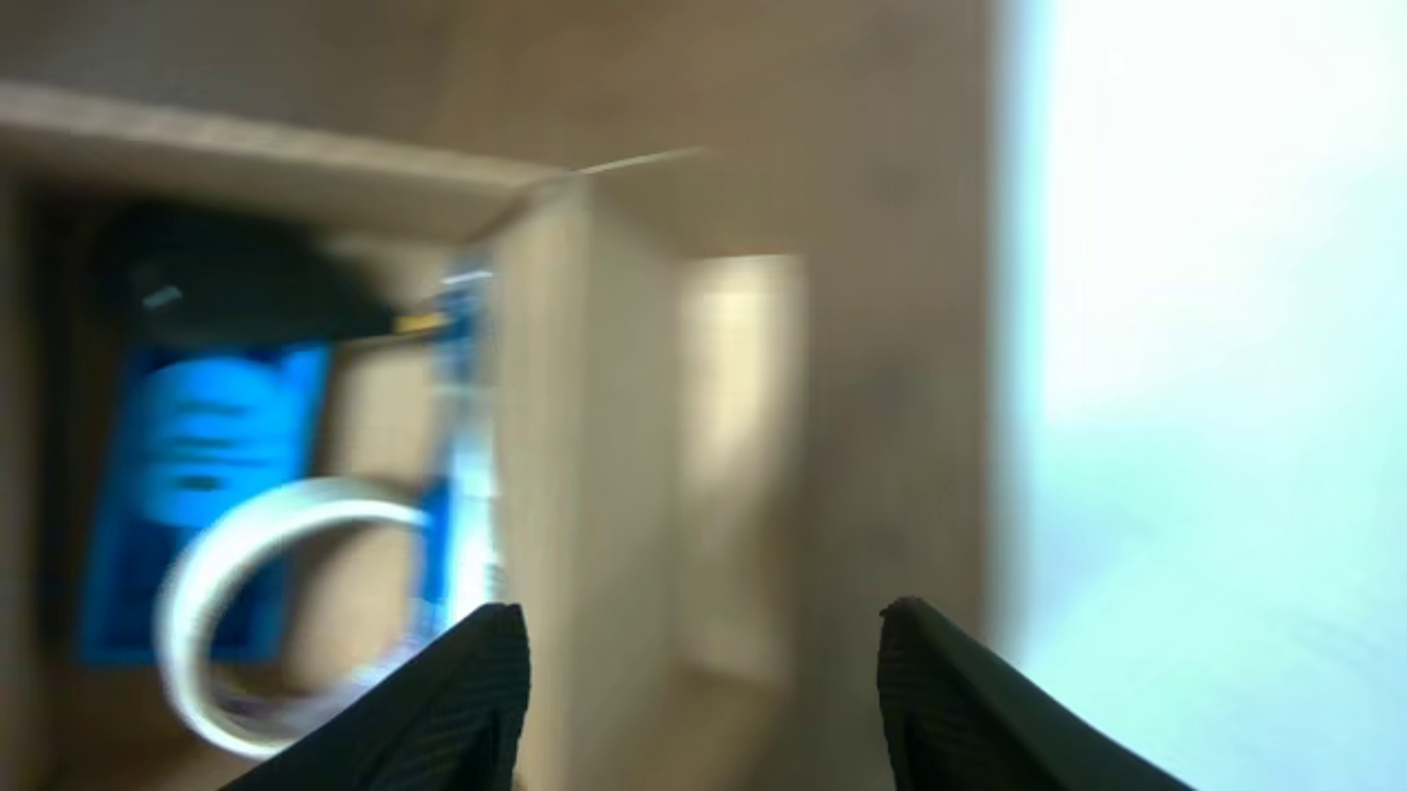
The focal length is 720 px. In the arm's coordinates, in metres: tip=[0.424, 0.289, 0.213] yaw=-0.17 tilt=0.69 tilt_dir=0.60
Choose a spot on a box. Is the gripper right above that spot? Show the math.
Box: pixel (647, 354)
Where the gripper would land: (435, 503)
Error right in the picture: about 0.098 m
Error up in the picture: about 0.059 m
Picture right, in the arm's axes = (cos(yaw), sin(yaw)) = (cos(-0.17), sin(-0.17)) = (0.986, -0.169)
Picture up, in the arm's axes = (-sin(yaw), cos(yaw)) = (0.169, 0.986)
Move = error right * picture right + error up * picture up = 0.098 * (0.986, -0.169) + 0.059 * (0.169, 0.986) = (0.107, 0.042) m
Target = tip + move = (0.424, 0.289) + (0.107, 0.042) = (0.531, 0.331) m
Distance to move = sqrt(0.107^2 + 0.042^2) = 0.115 m
Lined up (within 0.02 m)? 0.115 >= 0.02, so no
